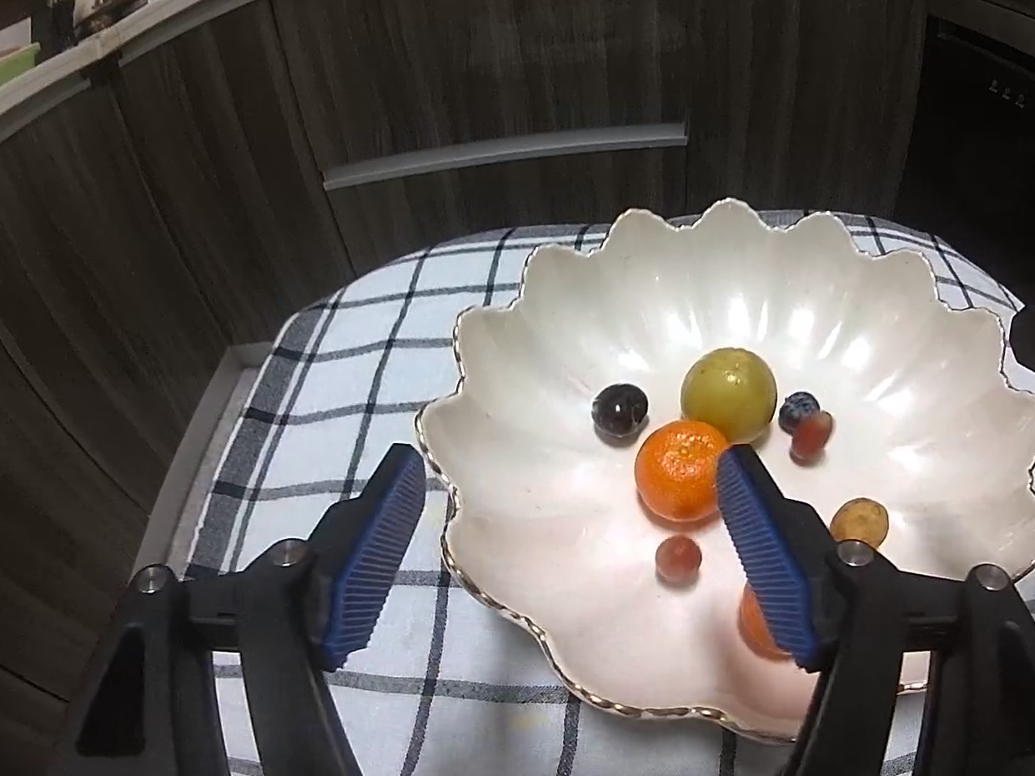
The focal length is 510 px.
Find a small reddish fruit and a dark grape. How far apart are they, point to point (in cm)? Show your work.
Small reddish fruit: pixel (811, 437), depth ≈ 21.9 cm
Dark grape: pixel (621, 410), depth ≈ 24.0 cm
Gap in the image plane ≈ 9.1 cm
Depth gap = 24.0 - 21.9 = 2.1 cm
Distance = sqrt(gap in the image plane^2 + depth gap^2) = sqrt(9.1^2 + 2.1^2) = 9.3 cm
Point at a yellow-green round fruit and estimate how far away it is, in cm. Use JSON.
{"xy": [728, 394], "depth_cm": 21.9}
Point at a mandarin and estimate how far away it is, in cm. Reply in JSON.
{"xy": [680, 469], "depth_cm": 19.7}
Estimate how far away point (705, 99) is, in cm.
69.7
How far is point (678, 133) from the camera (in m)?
0.730
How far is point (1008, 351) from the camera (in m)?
0.256
